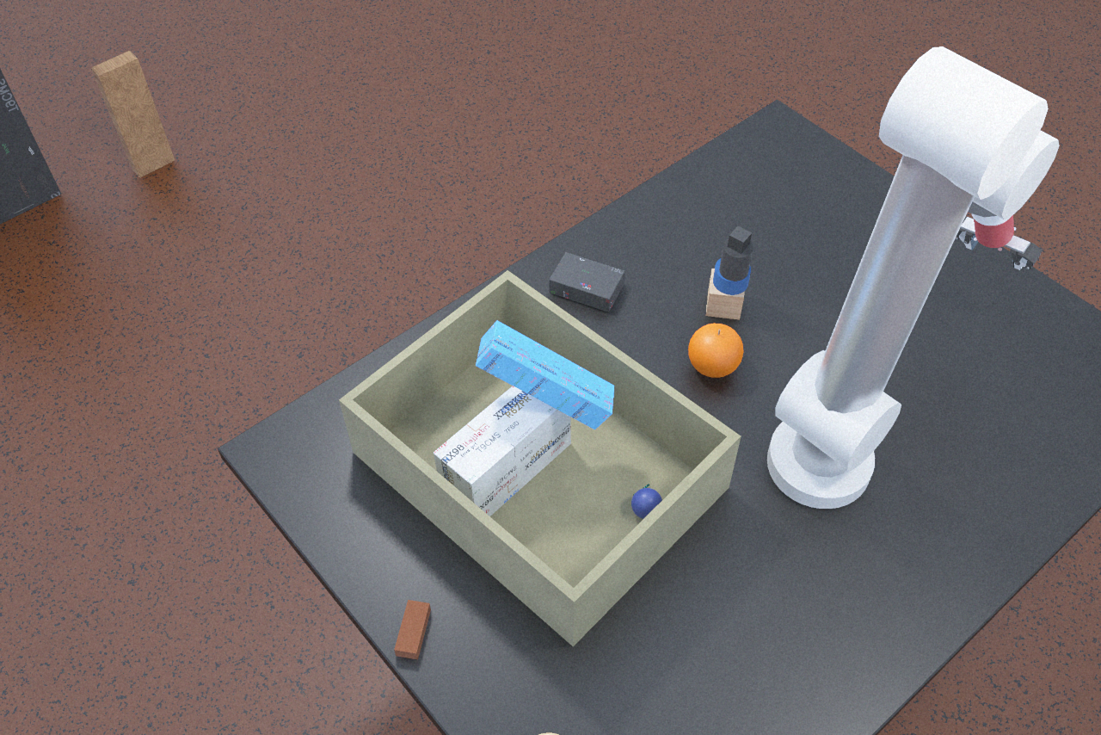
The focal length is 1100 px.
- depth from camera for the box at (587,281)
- 162 cm
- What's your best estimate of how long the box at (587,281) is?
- 10 cm
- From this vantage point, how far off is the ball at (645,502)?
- 138 cm
